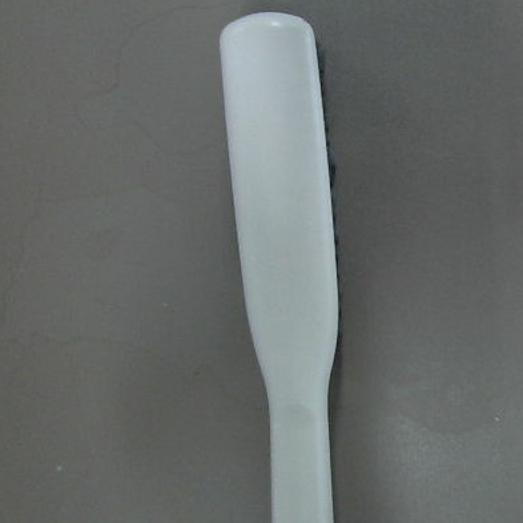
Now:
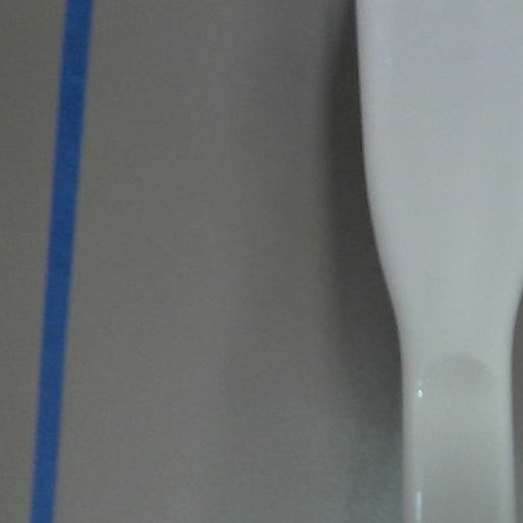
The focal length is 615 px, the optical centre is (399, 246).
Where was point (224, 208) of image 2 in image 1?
out of view
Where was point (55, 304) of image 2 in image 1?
out of view
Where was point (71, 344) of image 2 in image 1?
out of view
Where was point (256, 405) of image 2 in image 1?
out of view
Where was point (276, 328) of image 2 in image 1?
out of view
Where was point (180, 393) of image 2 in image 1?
out of view
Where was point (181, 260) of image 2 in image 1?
out of view
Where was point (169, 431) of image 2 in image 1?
out of view
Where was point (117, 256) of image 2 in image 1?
out of view
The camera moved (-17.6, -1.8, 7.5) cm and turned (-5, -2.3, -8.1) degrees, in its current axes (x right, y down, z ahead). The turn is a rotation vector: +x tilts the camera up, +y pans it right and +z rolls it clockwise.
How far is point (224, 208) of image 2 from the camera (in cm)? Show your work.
Same point in image 1: out of view, so can't triangulate
Depth by eye ≈ 23.6 cm
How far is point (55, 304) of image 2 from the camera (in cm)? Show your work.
Same point in image 1: out of view, so can't triangulate
Depth by eye ≈ 24.3 cm
